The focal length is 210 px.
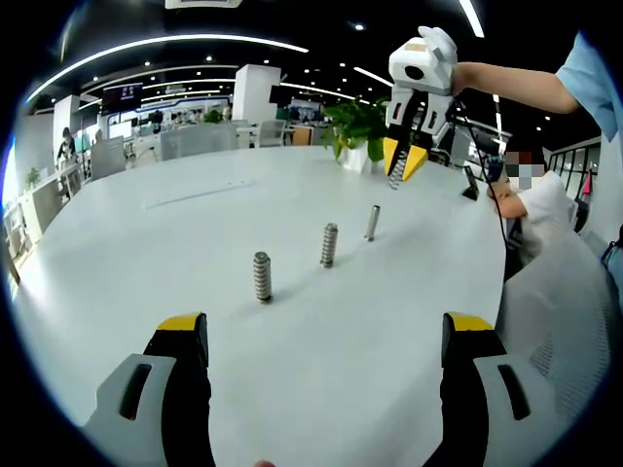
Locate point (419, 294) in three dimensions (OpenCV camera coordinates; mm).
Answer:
(122, 83, 225)

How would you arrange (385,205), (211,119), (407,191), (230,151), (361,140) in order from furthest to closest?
1. (211,119)
2. (230,151)
3. (361,140)
4. (407,191)
5. (385,205)

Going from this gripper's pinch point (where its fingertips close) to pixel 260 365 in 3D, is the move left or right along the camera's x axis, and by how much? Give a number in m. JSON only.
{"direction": "left", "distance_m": 0.053}

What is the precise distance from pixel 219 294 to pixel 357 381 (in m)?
0.163

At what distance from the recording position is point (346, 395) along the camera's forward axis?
0.392 ft

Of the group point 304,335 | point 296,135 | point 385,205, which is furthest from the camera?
point 296,135

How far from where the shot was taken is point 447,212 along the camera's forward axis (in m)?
0.494

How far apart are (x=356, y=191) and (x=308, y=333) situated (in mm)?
434

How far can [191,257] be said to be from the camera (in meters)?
0.239

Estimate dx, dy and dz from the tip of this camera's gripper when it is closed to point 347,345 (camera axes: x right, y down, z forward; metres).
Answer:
(0.021, 0.048, 0.047)

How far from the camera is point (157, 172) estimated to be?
0.591 m

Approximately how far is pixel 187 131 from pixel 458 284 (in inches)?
46.97

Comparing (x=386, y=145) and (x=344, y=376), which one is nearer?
(x=344, y=376)

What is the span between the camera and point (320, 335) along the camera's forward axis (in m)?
0.172

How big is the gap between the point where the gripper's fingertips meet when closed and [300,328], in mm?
74

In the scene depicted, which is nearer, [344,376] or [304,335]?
[344,376]

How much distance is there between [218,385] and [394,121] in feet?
1.118

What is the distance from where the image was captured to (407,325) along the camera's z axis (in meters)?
0.184

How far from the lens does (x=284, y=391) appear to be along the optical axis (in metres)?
0.119

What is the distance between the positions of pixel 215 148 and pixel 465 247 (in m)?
1.134

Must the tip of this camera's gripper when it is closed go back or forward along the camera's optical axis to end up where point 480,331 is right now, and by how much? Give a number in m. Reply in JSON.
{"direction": "back", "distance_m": 0.049}

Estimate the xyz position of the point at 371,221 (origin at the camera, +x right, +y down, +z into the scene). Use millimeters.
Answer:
(79, -9, 312)

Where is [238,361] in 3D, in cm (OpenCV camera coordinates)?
(-6.8, 11.2, 13.6)

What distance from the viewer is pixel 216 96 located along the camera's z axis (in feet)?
15.144

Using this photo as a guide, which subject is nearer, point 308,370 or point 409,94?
point 308,370

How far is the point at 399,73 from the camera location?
18.2cm

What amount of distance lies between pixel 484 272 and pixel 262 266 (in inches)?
13.70
